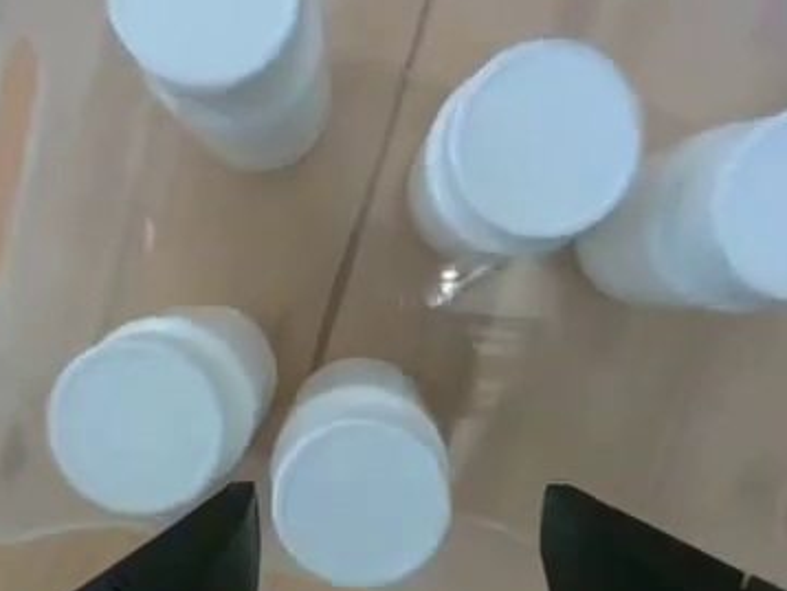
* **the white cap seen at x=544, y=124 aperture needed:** 4 cm.
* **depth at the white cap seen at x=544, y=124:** 14 cm.
